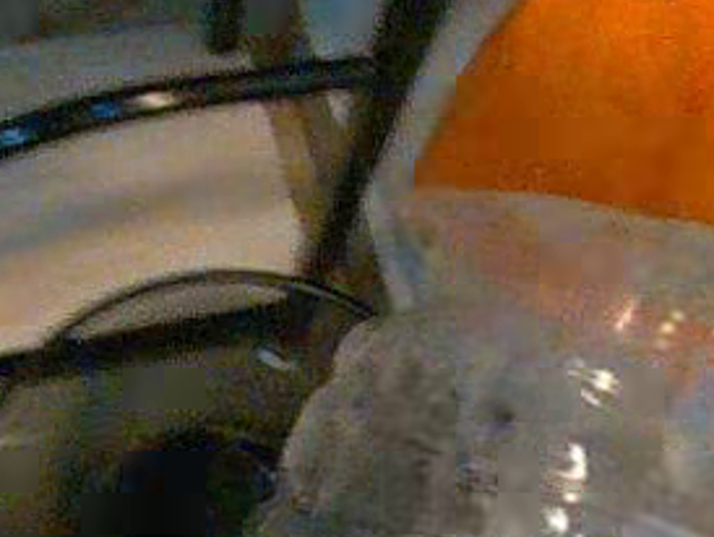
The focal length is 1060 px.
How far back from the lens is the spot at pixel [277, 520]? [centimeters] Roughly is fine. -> 8 cm
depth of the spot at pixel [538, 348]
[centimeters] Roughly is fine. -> 7 cm
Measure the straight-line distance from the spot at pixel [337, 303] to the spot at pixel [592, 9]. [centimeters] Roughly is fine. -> 63 cm
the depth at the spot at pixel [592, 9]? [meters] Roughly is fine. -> 0.07 m
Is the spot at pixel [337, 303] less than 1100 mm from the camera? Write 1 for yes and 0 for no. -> 1
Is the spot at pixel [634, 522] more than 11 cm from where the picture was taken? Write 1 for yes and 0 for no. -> 0
